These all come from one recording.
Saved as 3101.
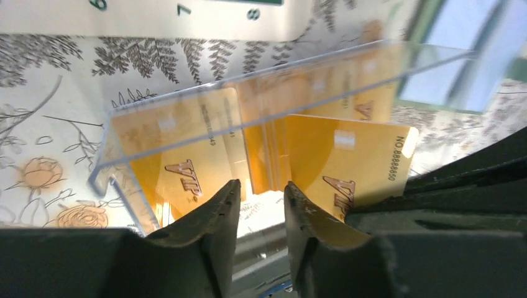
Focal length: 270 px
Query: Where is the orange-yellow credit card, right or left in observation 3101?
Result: Right.
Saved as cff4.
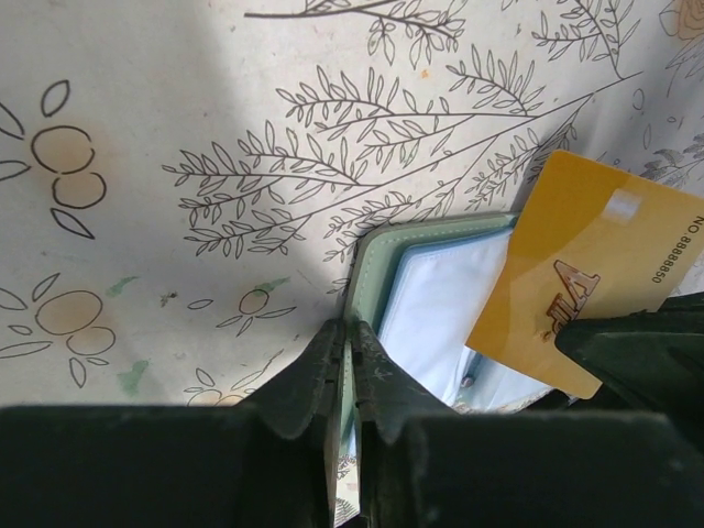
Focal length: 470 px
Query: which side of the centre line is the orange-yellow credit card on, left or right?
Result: Right.
